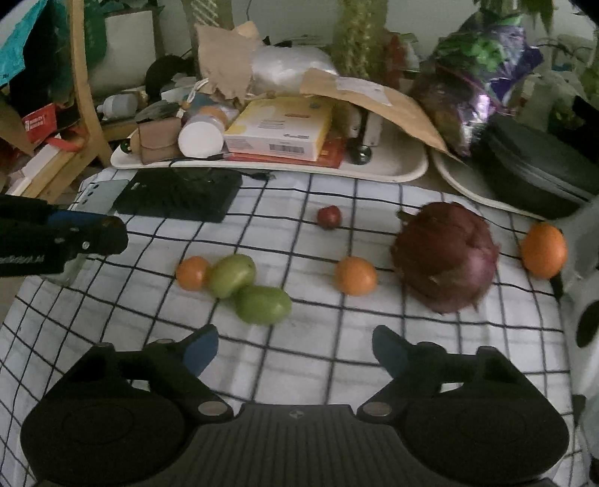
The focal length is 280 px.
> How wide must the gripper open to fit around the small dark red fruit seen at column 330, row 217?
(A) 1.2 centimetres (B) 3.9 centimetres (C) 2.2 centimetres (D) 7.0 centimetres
C
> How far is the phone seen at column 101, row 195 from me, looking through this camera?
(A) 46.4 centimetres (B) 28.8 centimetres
B
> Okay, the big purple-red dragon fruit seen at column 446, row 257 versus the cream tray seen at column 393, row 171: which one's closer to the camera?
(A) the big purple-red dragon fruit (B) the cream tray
A
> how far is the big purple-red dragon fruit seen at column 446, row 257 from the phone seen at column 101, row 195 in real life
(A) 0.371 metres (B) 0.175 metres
A
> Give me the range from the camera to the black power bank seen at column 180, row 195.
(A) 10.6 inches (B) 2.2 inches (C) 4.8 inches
A
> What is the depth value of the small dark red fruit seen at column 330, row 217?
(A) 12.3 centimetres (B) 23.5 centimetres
B
